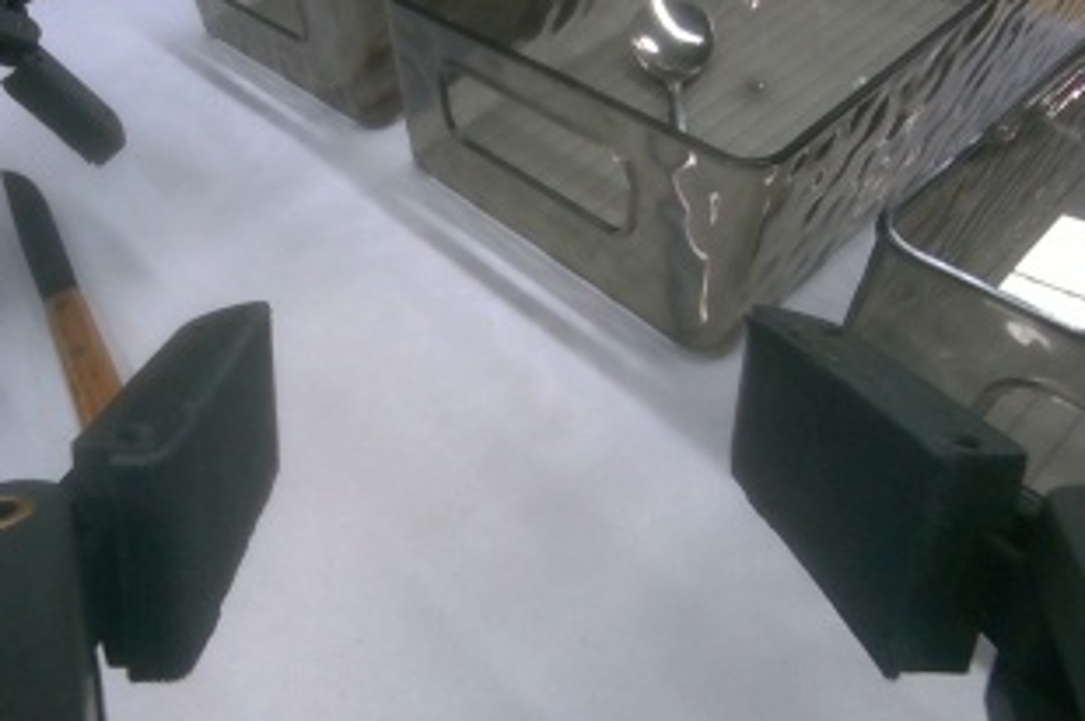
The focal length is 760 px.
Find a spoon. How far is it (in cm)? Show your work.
Pixel: (670, 36)
Opposite edges: (635, 49), (698, 71)
Apparent span = sqrt((698 - 635)^2 + (71 - 49)^2) = 67 px
Real span ≈ 2.8 cm
Distance = focal length * real span / apparent span = 760 * 2.8 / 67 = 31.8 cm
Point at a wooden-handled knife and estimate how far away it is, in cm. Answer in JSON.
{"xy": [43, 250], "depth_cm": 29.1}
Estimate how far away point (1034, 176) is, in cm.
24.3
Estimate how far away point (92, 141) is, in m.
0.273
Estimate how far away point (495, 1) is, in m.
0.297
